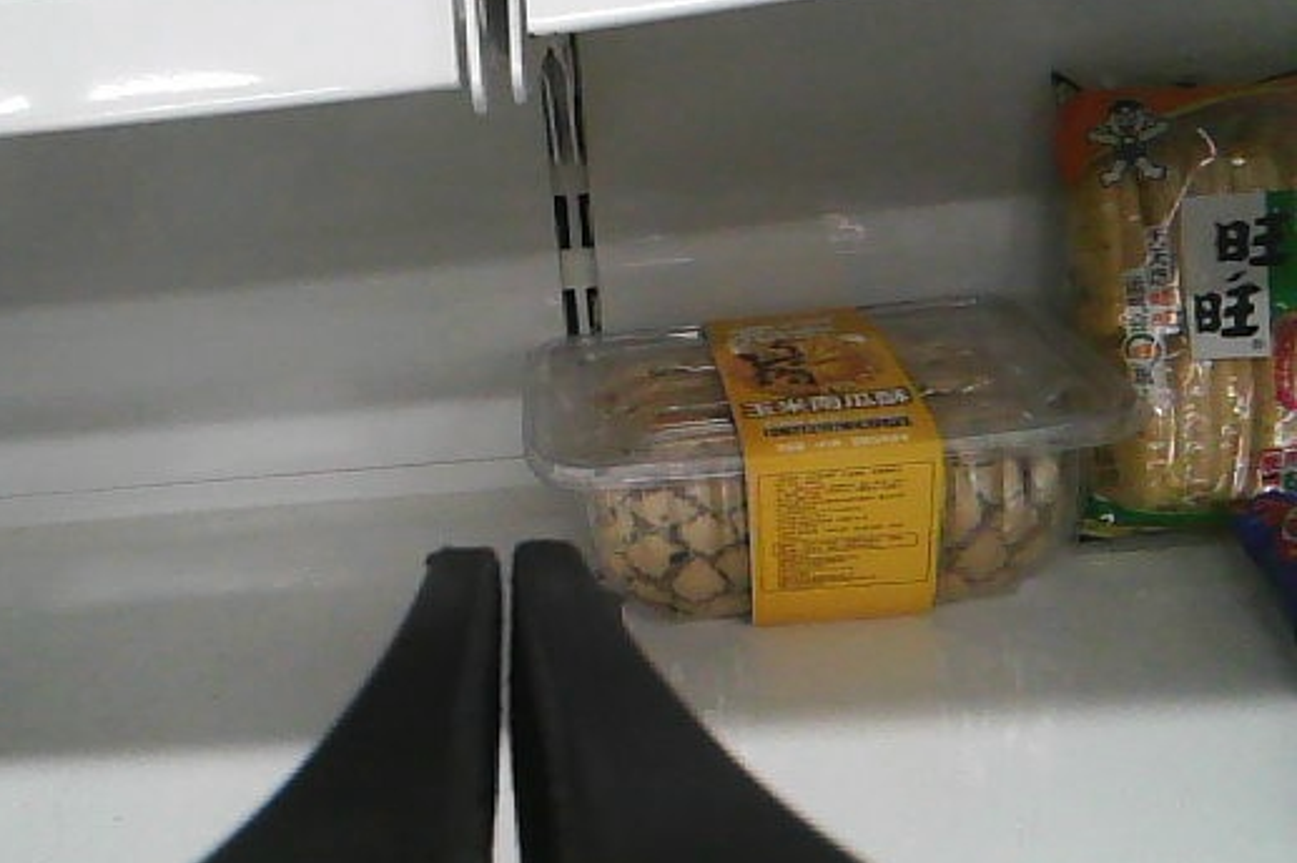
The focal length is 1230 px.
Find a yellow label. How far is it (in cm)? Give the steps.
Location: (836, 455)
Edge pixels: (745, 478), (941, 448)
Span in pixels = sqrt((941 - 745)**2 + (478 - 448)**2) = 198 px
Physical span ~ 7.3 cm
Depth = focal length * physical span / span in pixels = 1230 * 7.3 / 198 = 45.3 cm
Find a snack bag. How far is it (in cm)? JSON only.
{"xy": [1187, 304], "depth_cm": 52.9}
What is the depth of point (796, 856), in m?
0.068
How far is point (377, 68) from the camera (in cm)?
23.9
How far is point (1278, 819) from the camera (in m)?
0.385
